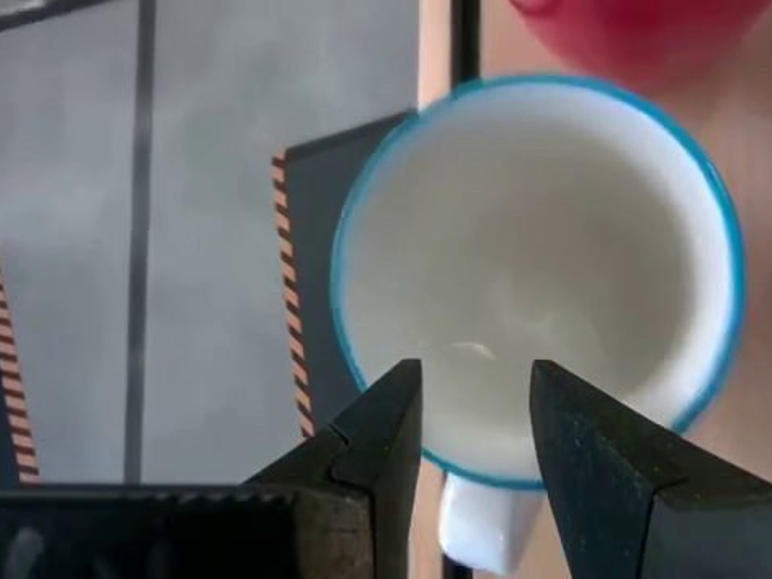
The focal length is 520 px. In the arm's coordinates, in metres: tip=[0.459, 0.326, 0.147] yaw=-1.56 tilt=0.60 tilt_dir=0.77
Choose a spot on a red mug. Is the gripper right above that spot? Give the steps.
Red mug: at (645, 44)
Where the gripper would land: (503, 379)
Gap right in the picture ~ 0.032 m
Gap up in the picture ~ 0.091 m
Picture right, in the arm's axes = (cos(yaw), sin(yaw)) = (cos(-1.56), sin(-1.56)) = (0.011, -1.000)
Picture up, in the arm's axes = (-sin(yaw), cos(yaw)) = (1.000, 0.011)
Move = gap right * picture right + gap up * picture up = 0.032 * (0.011, -1.000) + 0.091 * (1.000, 0.011) = (0.091, -0.031) m
New position = tip + move = (0.459, 0.326) + (0.091, -0.031) = (0.550, 0.295) m
Length of the move = sqrt(0.091**2 + (-0.031)**2) = 0.096 m
Lined up (within 0.02 m)? 0.096 >= 0.02, so no
